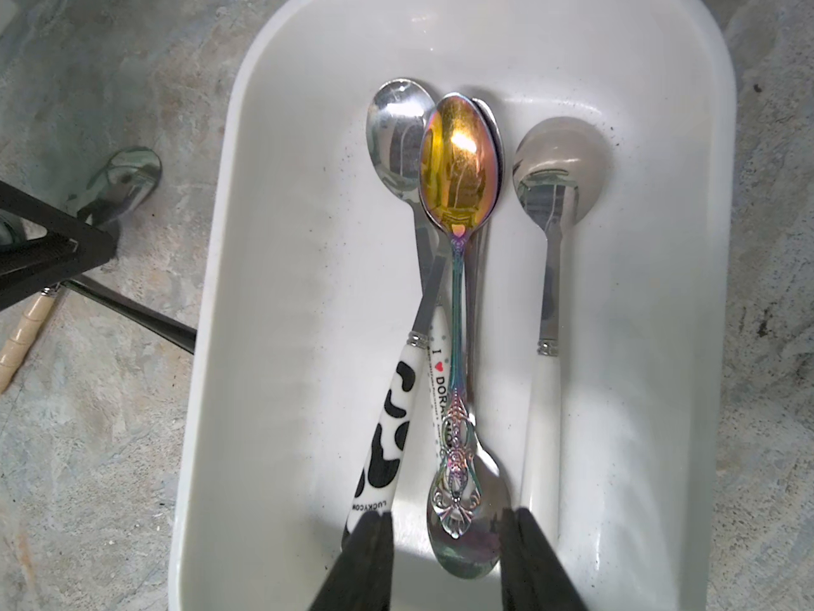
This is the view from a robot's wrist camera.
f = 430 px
### Find the storage box. Give the pixel, then the depth in millimeters. If something is missing from the image, reply "n/a".
x=239, y=241, 161 mm

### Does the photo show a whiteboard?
Nope.

